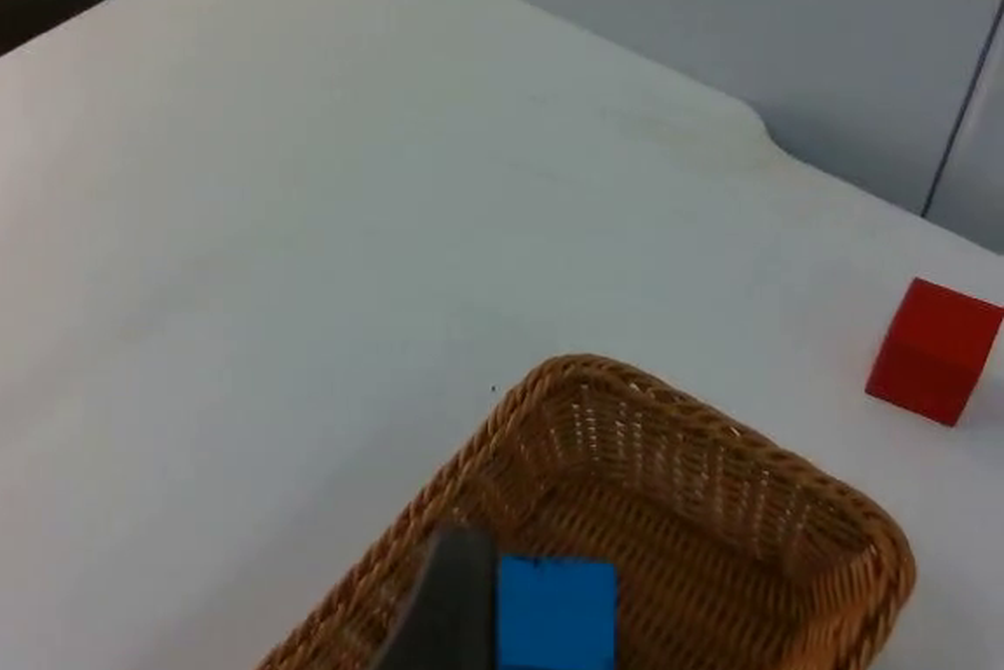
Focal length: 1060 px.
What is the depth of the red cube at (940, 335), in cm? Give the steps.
Physical size ≈ 6.7 cm
Edges: (910, 410), (958, 292)
Size in the image = √((958 - 910)² + (410 - 292)²) = 127 px
Depth = focal length · physical size / size in the image = 1060 · 6.7 / 127 = 55.9 cm
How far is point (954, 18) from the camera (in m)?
0.62
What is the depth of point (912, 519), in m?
0.54
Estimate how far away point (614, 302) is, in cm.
64.4
